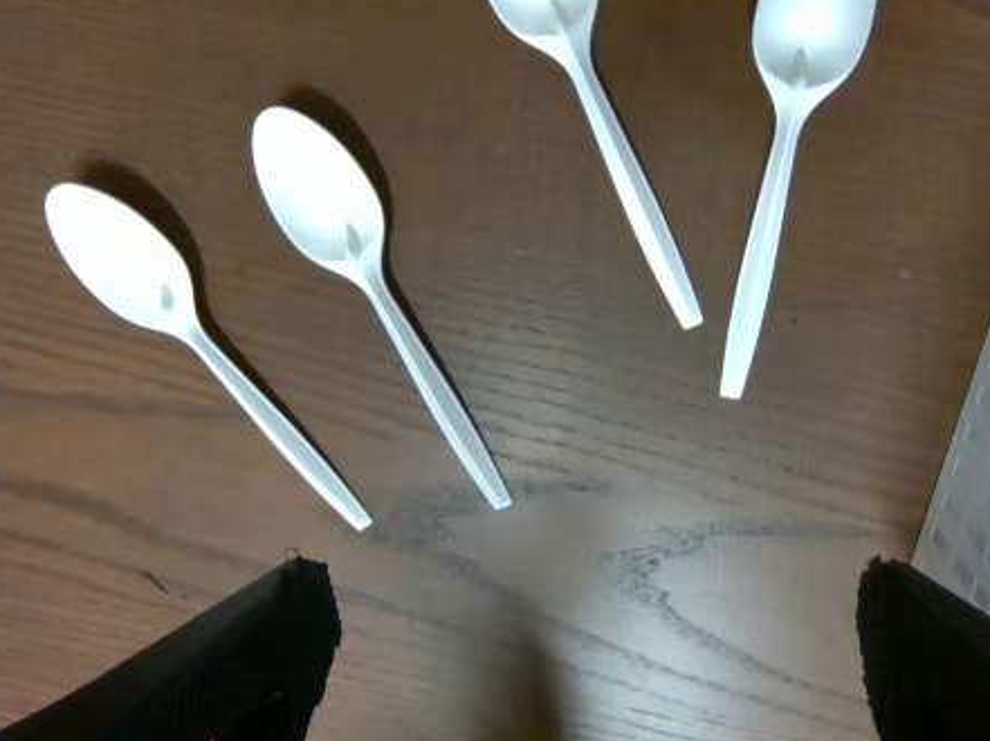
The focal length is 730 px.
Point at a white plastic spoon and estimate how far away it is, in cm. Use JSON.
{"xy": [124, 261], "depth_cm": 26.9}
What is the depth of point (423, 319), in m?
0.276
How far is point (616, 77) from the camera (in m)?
0.252
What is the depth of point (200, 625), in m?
0.075
